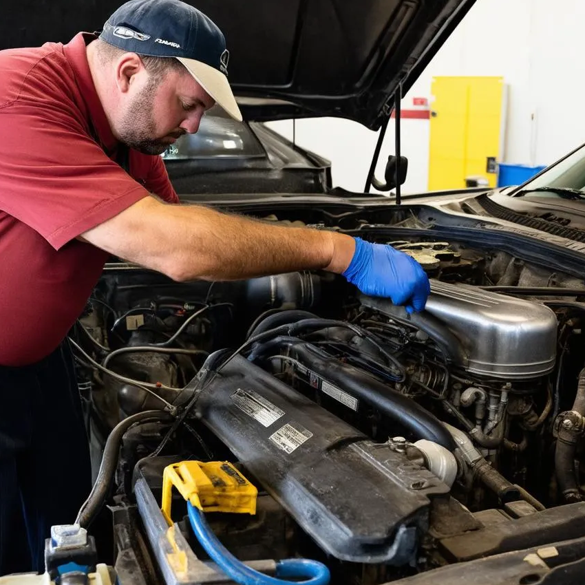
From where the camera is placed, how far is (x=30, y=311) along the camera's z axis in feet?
5.44

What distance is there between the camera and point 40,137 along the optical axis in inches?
57.6

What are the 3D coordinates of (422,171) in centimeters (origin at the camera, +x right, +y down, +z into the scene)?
(155, -144, 916)

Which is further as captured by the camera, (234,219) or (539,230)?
(539,230)

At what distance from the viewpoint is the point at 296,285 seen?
7.96ft

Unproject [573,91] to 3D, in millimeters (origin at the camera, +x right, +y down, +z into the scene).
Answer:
(2992, -2142, 8188)

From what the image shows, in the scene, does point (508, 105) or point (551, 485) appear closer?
point (551, 485)

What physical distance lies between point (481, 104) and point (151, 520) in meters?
8.07

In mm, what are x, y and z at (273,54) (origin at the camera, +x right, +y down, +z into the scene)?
(-71, -900, 2924)

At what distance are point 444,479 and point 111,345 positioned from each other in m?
1.40

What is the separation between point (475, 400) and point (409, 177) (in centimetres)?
781

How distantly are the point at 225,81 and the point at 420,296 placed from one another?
2.14 ft

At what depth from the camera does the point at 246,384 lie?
1.91 m

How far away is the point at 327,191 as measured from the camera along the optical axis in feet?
12.1

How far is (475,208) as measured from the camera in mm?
2911

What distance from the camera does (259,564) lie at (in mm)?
1194

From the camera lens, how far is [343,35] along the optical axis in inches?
115

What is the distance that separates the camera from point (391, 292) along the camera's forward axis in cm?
175

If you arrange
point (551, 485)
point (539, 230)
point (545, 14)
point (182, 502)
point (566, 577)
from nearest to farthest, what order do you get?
1. point (566, 577)
2. point (182, 502)
3. point (551, 485)
4. point (539, 230)
5. point (545, 14)

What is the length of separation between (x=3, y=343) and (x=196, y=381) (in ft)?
1.78

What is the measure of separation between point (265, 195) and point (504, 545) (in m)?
2.15

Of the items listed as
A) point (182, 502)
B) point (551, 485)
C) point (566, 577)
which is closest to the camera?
point (566, 577)
